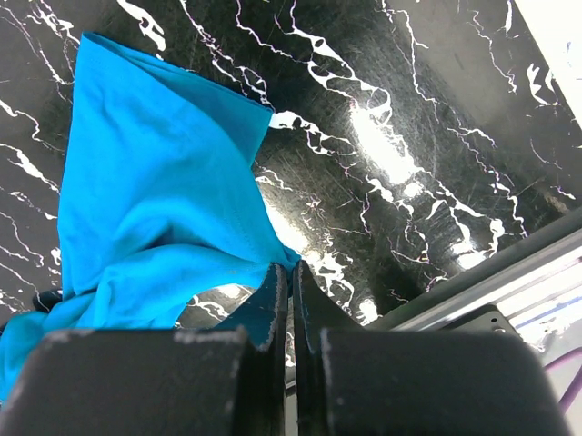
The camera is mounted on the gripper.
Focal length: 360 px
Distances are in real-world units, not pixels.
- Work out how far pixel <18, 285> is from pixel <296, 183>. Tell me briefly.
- 34.4 centimetres or so.
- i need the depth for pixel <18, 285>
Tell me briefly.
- Estimated at 40.2 centimetres.
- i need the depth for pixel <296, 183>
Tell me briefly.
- 32.0 centimetres or so.
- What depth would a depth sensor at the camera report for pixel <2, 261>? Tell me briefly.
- About 38.5 centimetres from the camera.
